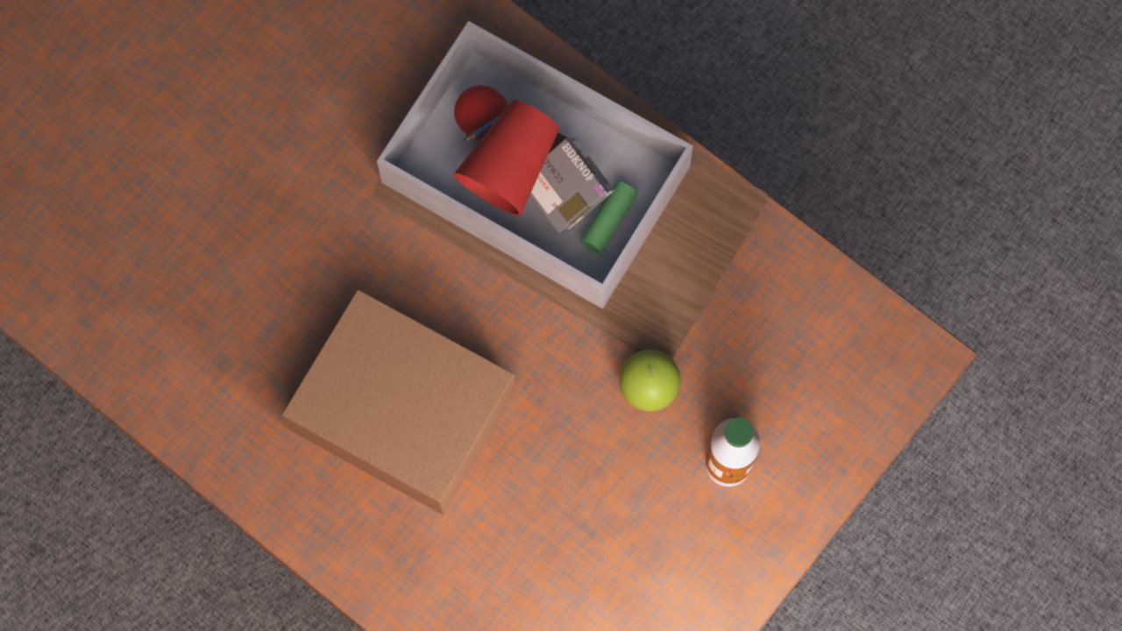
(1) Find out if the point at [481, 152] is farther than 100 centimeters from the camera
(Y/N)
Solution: Y
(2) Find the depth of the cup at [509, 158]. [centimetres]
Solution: 256 centimeters
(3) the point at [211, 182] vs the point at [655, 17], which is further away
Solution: the point at [655, 17]
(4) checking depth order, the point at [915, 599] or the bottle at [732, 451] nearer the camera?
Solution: the bottle at [732, 451]
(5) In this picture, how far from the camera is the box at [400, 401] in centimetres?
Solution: 254 centimeters
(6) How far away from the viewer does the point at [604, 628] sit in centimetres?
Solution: 255 centimeters
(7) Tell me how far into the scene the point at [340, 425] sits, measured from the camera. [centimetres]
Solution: 254 centimeters
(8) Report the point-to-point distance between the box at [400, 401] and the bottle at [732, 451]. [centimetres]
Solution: 37 centimeters
